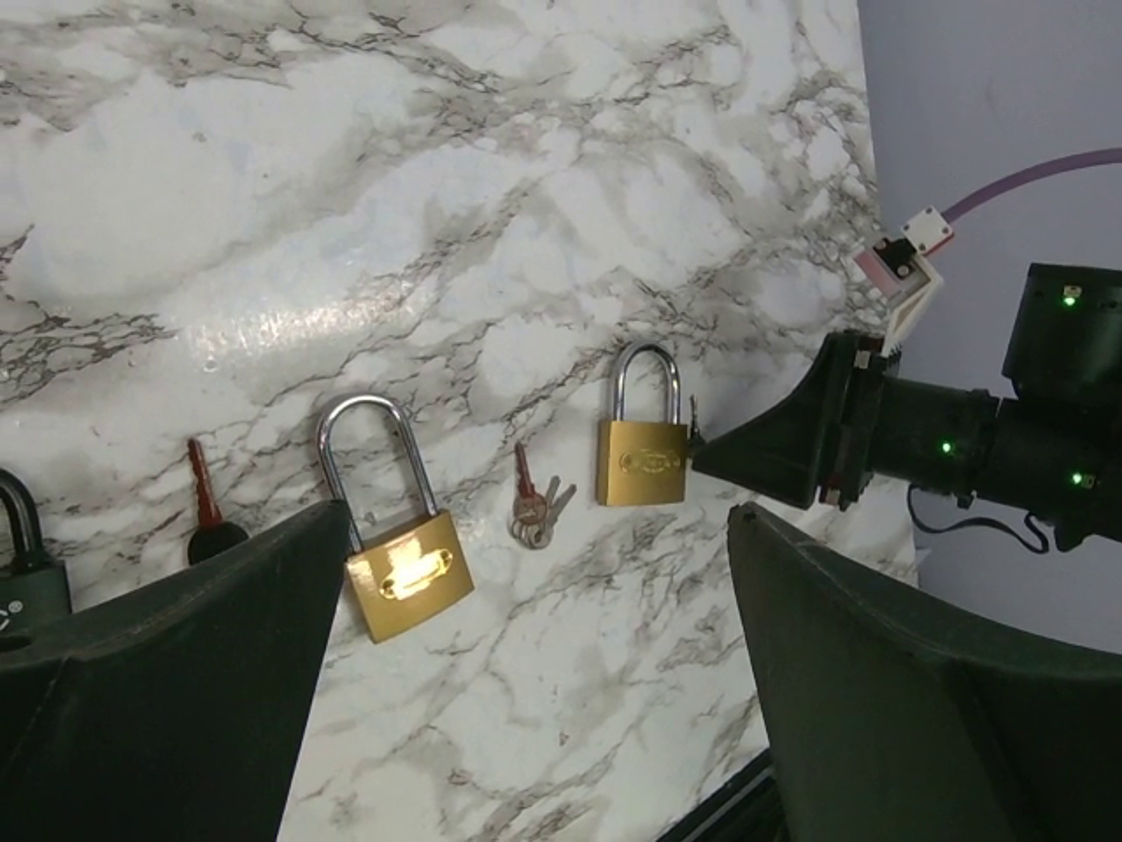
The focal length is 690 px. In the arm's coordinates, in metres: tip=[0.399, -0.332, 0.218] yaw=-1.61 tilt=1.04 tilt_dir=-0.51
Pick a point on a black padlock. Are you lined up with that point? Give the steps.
Black padlock: pixel (32, 586)
Going straight down, the gripper lands at: (284, 471)
Offset right in the image ≈ -0.090 m
Offset up in the image ≈ -0.036 m
Image right, in the arm's axes = (cos(yaw), sin(yaw)) = (cos(-1.61), sin(-1.61)) = (-0.039, -0.999)
Image up, in the arm's axes = (-sin(yaw), cos(yaw)) = (0.999, -0.039)
Move = offset right * image right + offset up * image up = -0.090 * (-0.039, -0.999) + (-0.036) * (0.999, -0.039) = (-0.032, 0.091) m
Goal = tip + move = (0.399, -0.332) + (-0.032, 0.091) = (0.367, -0.241) m
Distance to move = sqrt((-0.032)^2 + 0.091^2) = 0.096 m
Lined up (within 0.02 m)? 0.096 >= 0.02, so no
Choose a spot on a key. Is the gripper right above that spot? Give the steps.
Key: pixel (216, 535)
Going straight down, the gripper lands at: (284, 471)
Offset right in the image ≈ -0.029 m
Offset up in the image ≈ -0.025 m
Image right, in the arm's axes = (cos(yaw), sin(yaw)) = (cos(-1.61), sin(-1.61)) = (-0.039, -0.999)
Image up, in the arm's axes = (-sin(yaw), cos(yaw)) = (0.999, -0.039)
Move = offset right * image right + offset up * image up = -0.029 * (-0.039, -0.999) + (-0.025) * (0.999, -0.039) = (-0.024, 0.030) m
Goal = tip + move = (0.399, -0.332) + (-0.024, 0.030) = (0.375, -0.302) m
Distance to move = sqrt((-0.024)^2 + 0.030^2) = 0.038 m
Lined up (within 0.02 m)? 0.038 >= 0.02, so no
